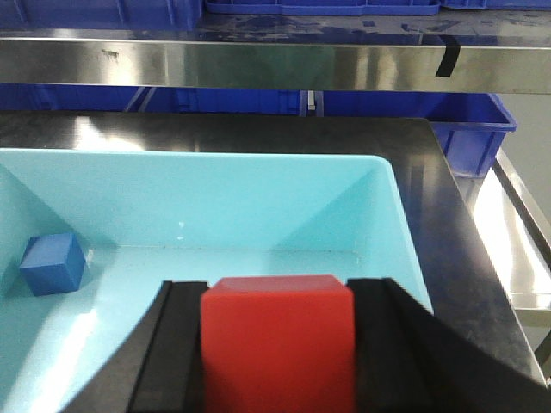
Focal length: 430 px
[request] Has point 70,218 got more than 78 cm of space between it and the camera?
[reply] no
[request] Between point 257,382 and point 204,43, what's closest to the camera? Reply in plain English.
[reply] Pretty sure it's point 257,382.
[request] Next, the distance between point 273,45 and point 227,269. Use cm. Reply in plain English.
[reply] About 28.2 cm apart.
